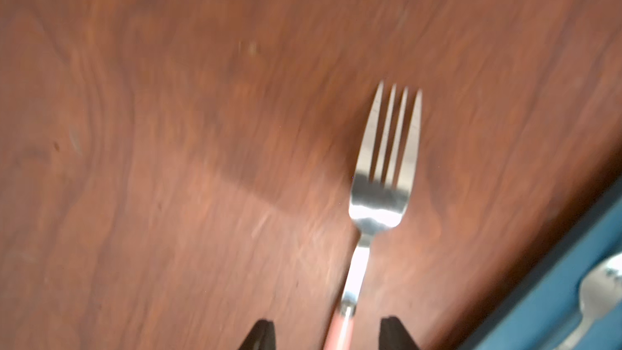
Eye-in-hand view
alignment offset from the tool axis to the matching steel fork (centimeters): 1.9 right / 2.5 up
